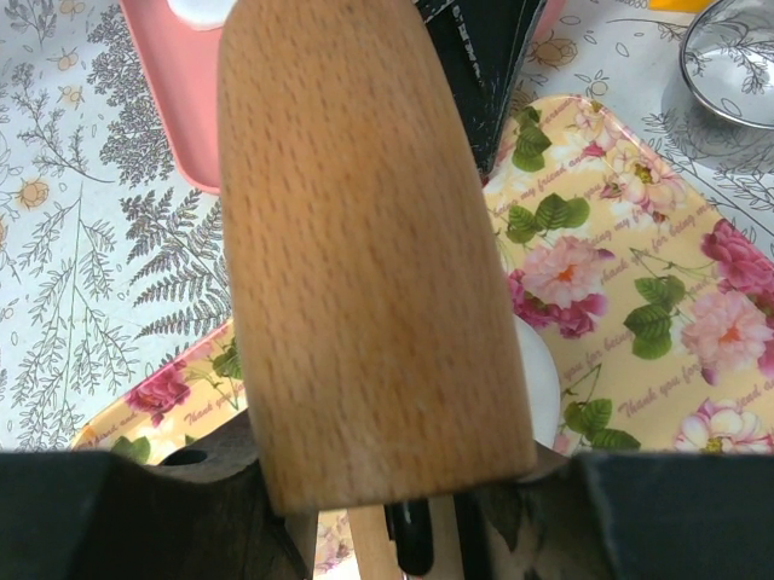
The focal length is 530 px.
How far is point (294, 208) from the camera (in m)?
0.069
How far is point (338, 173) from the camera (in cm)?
7.0
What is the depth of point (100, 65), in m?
0.327
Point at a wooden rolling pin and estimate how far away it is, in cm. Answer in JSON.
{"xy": [382, 369], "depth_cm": 6.4}
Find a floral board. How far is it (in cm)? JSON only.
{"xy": [710, 367], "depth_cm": 20.2}
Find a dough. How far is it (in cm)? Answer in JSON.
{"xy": [546, 413], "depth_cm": 20.4}
